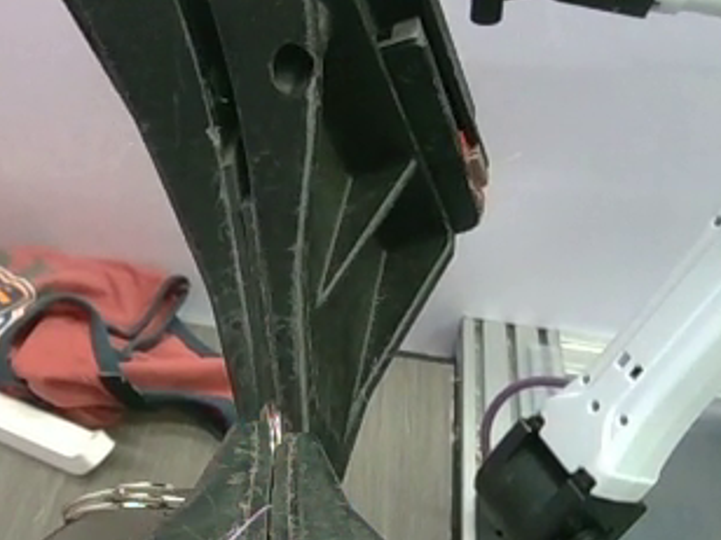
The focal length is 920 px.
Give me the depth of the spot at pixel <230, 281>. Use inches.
6.8 inches
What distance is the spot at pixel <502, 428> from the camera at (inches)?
29.4 inches
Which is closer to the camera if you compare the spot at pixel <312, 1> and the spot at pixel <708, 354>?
the spot at pixel <312, 1>
